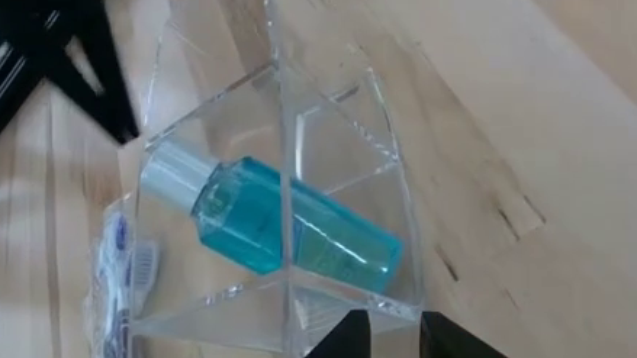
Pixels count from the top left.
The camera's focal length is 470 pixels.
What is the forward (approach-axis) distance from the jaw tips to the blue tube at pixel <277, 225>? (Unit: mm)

Approximately 57 mm.

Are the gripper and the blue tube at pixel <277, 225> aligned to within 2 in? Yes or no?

Yes.

